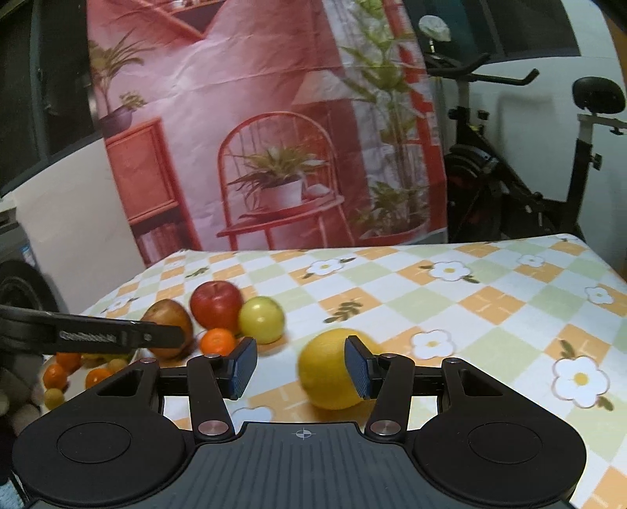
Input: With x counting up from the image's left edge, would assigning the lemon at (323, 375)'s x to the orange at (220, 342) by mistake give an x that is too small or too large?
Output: too large
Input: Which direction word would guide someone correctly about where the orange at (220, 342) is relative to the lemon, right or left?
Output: left
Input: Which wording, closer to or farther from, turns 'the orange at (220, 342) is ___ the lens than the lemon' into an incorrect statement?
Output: closer to
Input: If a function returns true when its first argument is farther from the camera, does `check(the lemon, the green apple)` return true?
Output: no
